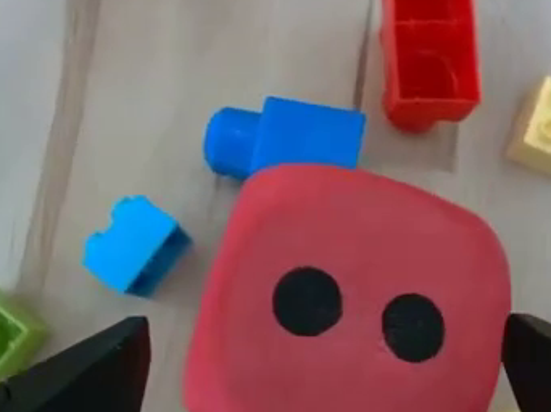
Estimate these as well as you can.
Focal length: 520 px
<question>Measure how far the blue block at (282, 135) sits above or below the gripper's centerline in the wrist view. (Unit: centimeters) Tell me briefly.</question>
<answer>Move 2.7cm up.</answer>
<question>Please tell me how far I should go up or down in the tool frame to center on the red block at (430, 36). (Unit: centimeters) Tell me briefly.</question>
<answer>Shift 6.2cm up to line up.</answer>
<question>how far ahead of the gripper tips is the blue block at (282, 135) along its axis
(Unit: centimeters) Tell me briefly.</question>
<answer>9.7cm forward.</answer>
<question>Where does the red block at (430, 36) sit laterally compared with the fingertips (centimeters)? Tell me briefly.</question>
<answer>About 4.5cm to the right.</answer>
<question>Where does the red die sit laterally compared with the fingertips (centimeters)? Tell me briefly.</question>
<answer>About 0.6cm to the right.</answer>
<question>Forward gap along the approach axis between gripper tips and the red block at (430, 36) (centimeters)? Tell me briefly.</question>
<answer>It's 11.3cm.</answer>
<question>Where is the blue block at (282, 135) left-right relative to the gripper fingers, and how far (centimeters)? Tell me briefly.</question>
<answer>Estimate: 1.1cm to the left.</answer>
